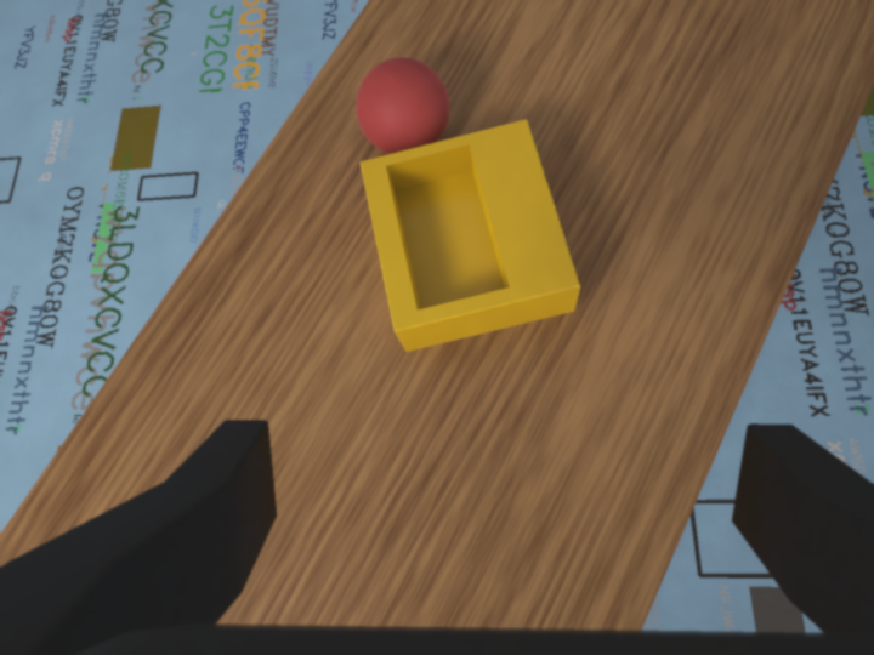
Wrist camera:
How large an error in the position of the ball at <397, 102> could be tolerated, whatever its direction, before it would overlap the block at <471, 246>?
about 5 mm

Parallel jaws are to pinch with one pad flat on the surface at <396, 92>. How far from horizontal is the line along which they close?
about 69°

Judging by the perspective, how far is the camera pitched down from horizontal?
about 70°

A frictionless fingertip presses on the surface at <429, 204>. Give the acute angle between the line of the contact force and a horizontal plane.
about 90°

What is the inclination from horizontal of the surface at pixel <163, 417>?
about 0°

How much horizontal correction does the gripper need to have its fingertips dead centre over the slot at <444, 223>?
about 104 mm

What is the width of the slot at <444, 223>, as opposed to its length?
about 35 mm

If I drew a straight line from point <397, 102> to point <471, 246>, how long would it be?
about 64 mm

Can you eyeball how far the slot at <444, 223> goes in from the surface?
about 19 mm

